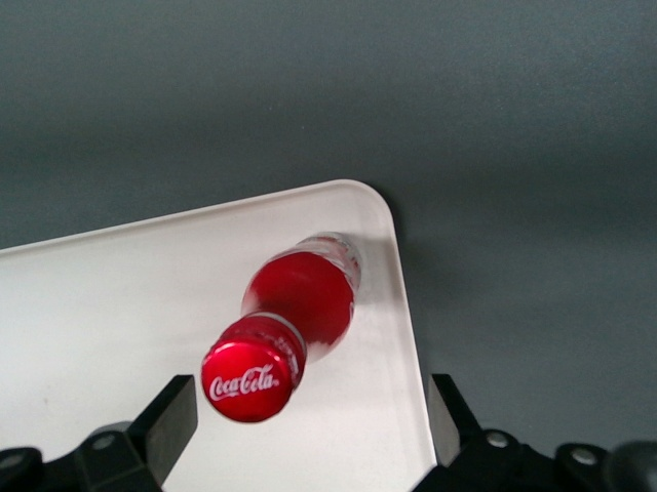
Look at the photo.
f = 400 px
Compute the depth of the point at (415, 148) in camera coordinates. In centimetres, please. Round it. 27 cm.
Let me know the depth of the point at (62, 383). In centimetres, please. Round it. 32 cm.
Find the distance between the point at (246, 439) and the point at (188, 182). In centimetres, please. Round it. 20 cm.
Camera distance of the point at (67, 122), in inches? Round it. 11 in.
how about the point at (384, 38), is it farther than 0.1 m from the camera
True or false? True.
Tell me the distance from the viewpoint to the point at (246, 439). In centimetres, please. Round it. 31 cm.
